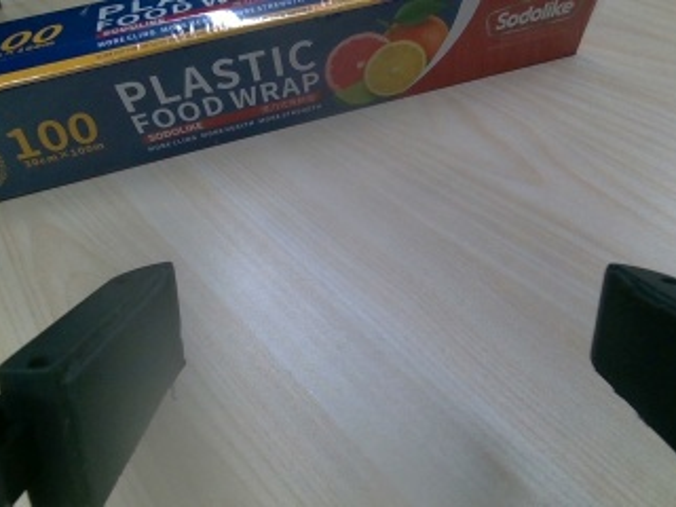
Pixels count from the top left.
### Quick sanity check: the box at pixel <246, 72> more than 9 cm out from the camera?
yes

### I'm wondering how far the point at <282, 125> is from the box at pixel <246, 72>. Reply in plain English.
A string stretched from the box at pixel <246, 72> to the point at <282, 125> would measure 3.2 cm.

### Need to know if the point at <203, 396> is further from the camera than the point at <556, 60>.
no

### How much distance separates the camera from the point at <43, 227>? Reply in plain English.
In camera coordinates, the point at <43, 227> has a depth of 20.0 cm.

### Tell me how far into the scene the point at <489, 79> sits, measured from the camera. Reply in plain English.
The point at <489, 79> sits 23.7 cm from the camera.

